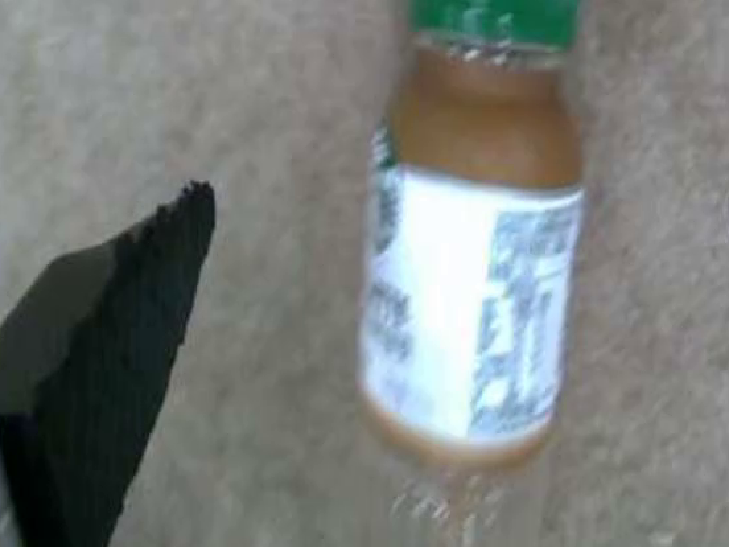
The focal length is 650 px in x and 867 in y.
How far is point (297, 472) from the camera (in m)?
0.225
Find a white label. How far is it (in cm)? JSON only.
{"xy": [469, 266], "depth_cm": 14.0}
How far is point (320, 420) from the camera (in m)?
0.219
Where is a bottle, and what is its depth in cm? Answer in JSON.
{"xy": [473, 226], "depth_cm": 13.8}
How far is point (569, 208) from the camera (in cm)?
14.6
